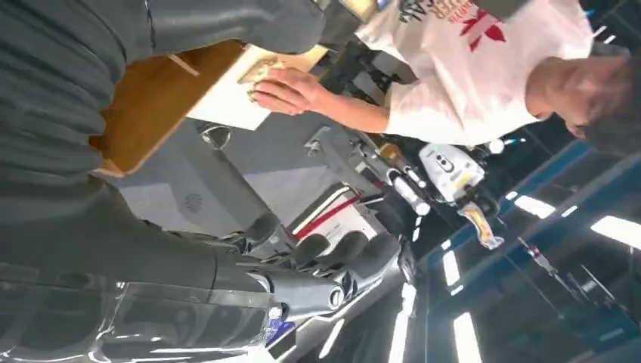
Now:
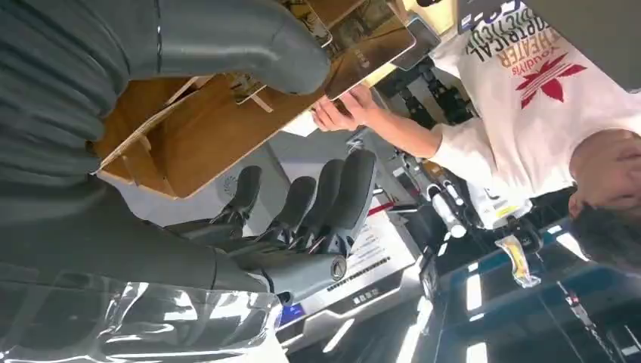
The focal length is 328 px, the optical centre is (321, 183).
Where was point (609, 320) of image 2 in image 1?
[570, 265]
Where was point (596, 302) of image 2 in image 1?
[557, 253]
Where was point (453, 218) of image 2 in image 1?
[417, 197]
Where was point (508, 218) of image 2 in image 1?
[465, 188]
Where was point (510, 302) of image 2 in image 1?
[484, 270]
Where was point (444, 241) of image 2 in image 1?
[416, 226]
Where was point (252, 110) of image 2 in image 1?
[181, 79]
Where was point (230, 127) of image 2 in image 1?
[162, 99]
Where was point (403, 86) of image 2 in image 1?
[347, 80]
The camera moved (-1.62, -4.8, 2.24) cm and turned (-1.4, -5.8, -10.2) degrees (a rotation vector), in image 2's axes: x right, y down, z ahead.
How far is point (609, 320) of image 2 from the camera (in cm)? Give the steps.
In image 1: (570, 265)
Lens distortion: small
Without the rotation = (570, 265) rotated by (1.4, 5.8, 10.2) degrees = (604, 312)
Shift in y = 312 − 320 = -8 px, too small to triangulate
Depth by eye ≈ 248.3 cm
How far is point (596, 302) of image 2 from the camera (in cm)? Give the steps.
In image 1: (557, 253)
Lens distortion: small
Without the rotation = (557, 253) rotated by (1.4, 5.8, 10.2) degrees = (592, 297)
Shift in y = 297 − 302 = -5 px, too small to triangulate
Depth by eye ≈ 271.3 cm
